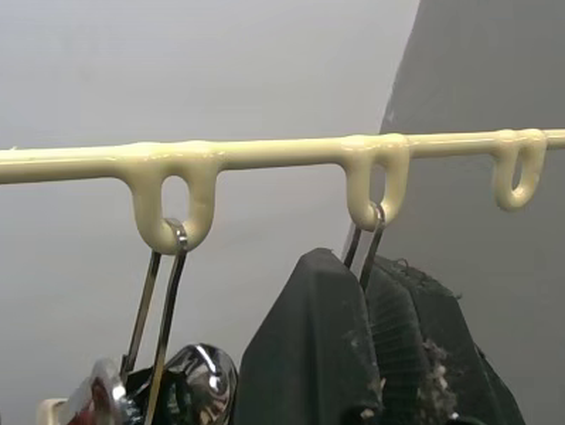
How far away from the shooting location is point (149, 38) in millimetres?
627

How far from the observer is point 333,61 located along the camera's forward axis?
75.4 centimetres

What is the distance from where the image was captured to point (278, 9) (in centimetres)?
68.6

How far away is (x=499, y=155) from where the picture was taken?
12.5cm

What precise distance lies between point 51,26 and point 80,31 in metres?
0.027

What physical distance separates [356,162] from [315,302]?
0.125 feet

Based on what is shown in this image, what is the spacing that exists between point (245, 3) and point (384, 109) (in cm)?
26.6

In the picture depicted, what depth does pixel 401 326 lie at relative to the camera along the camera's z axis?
77mm

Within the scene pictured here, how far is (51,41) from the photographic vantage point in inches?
22.98

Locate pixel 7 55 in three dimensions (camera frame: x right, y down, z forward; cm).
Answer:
(-27.3, -15.5, 57.0)

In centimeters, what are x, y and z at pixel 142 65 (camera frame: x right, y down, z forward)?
(-15.6, -16.3, 63.6)

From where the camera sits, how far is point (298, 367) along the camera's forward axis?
68 millimetres

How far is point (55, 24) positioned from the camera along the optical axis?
0.578 m

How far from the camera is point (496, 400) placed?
2.58 inches

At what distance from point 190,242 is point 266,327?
0.030 metres

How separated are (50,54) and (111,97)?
75 mm

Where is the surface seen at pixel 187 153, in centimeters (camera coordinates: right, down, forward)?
(-1.7, -1.0, 10.0)

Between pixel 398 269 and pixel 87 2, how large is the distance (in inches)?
22.97
